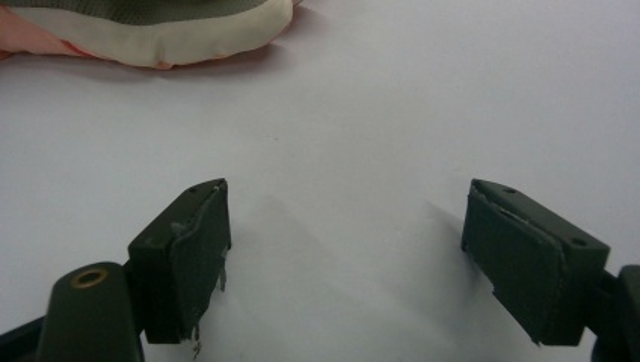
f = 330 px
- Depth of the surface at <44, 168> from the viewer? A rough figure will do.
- Close to 5 inches.
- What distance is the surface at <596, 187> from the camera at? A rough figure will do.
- Approximately 5 inches.
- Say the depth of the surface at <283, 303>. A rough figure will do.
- It's roughly 4 inches from the lens.
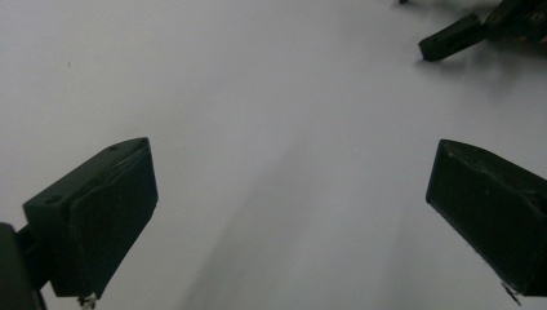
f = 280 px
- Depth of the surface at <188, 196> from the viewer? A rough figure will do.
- Close to 7 inches.
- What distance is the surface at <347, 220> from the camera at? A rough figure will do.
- Approximately 7 inches.
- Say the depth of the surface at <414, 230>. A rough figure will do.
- It's roughly 7 inches from the lens.
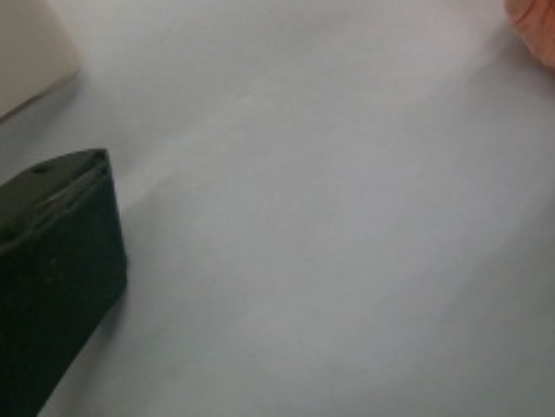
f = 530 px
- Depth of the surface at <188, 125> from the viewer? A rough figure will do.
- Close to 4 inches.
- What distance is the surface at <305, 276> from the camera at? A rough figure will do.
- Approximately 4 inches.
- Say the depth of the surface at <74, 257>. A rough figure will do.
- It's roughly 3 inches from the lens.
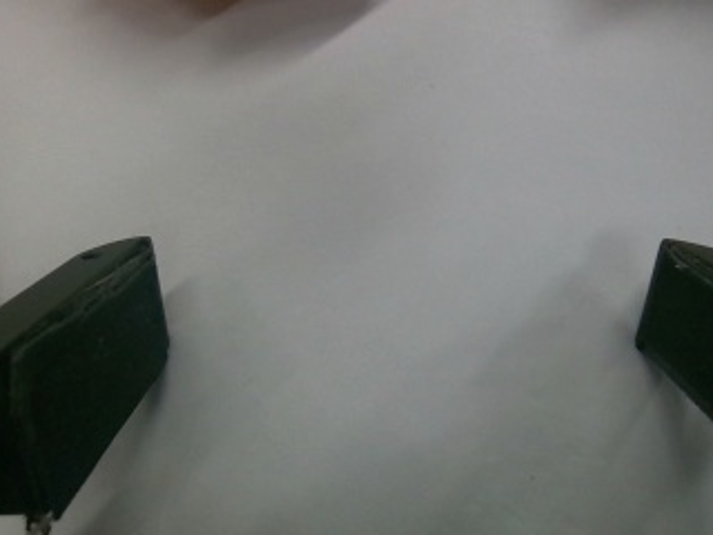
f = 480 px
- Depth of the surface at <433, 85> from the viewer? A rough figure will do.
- Close to 5 inches.
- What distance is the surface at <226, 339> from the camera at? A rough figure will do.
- Approximately 4 inches.
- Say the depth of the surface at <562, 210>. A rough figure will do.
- It's roughly 4 inches from the lens.
